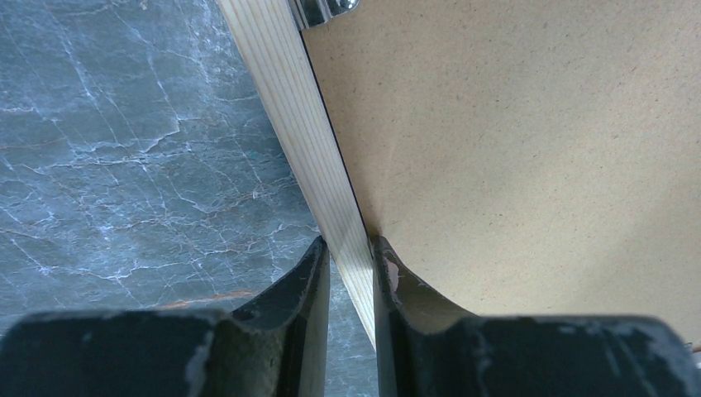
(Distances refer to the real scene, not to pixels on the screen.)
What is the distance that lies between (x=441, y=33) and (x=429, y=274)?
11.5 centimetres

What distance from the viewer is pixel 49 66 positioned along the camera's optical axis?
10.3cm

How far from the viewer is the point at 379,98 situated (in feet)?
0.410

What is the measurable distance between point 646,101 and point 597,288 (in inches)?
4.50

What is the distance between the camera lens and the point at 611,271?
200 millimetres

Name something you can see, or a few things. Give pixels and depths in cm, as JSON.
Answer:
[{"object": "rail", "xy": [306, 124], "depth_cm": 12.6}]

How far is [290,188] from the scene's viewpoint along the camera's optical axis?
0.467ft

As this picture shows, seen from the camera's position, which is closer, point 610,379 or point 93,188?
point 610,379

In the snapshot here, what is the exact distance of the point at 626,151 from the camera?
15.3 cm

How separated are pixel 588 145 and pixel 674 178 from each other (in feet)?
0.184

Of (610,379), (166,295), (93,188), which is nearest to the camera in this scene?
(610,379)

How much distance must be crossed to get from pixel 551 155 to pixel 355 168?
83 millimetres

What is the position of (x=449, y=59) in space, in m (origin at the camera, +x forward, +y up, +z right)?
(0.119, 0.047, 0.031)

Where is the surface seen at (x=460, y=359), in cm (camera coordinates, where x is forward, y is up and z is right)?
(3.3, -1.5, 1.0)

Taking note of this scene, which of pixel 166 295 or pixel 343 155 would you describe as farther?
pixel 166 295

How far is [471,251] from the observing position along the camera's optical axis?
17.7 centimetres

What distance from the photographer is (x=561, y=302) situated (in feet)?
0.681

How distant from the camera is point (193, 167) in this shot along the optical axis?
130mm
